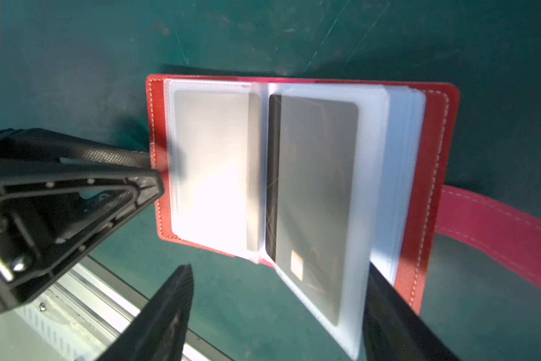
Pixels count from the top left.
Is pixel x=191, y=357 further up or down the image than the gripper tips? down
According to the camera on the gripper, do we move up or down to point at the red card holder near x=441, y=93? up
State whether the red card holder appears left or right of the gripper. right
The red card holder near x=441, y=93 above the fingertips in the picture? yes
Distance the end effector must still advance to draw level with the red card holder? 2.8 cm
